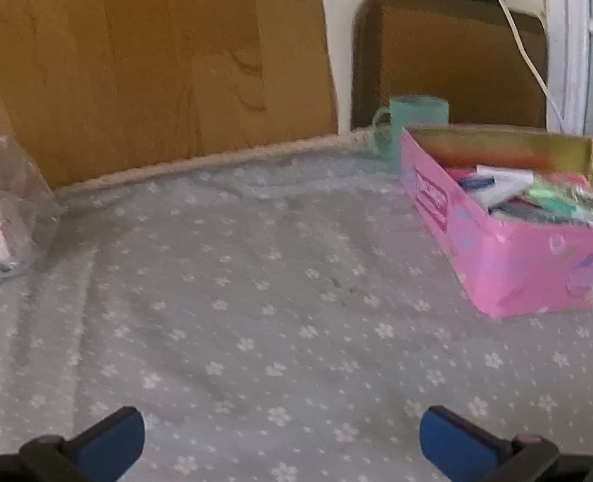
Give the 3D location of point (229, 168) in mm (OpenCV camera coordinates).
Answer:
(-87, -97, 573)

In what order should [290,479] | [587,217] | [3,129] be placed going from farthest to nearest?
[3,129]
[587,217]
[290,479]

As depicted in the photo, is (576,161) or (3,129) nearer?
(3,129)

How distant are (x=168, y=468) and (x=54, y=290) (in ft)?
0.844

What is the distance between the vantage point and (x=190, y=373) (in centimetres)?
26.5

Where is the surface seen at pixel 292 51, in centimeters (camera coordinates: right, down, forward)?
(-0.5, -24.8, 53.8)

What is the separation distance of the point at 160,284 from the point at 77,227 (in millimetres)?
213

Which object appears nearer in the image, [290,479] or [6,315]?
[290,479]

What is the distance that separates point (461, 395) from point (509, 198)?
277mm

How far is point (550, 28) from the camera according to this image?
0.613 m

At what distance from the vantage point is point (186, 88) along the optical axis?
51.7 cm

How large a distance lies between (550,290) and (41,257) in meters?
0.496

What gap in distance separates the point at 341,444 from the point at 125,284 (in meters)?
0.252

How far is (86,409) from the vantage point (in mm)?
239

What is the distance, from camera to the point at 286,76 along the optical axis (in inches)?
21.73

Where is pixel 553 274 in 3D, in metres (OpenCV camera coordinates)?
(0.182, 0.018, 0.274)

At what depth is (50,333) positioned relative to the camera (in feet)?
1.032

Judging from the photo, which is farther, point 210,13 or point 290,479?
point 210,13

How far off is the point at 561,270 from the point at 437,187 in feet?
0.470

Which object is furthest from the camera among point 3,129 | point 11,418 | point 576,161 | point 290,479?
point 576,161

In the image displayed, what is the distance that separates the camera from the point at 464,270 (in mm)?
325

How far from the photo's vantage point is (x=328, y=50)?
553 mm

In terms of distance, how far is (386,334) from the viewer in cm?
28.6
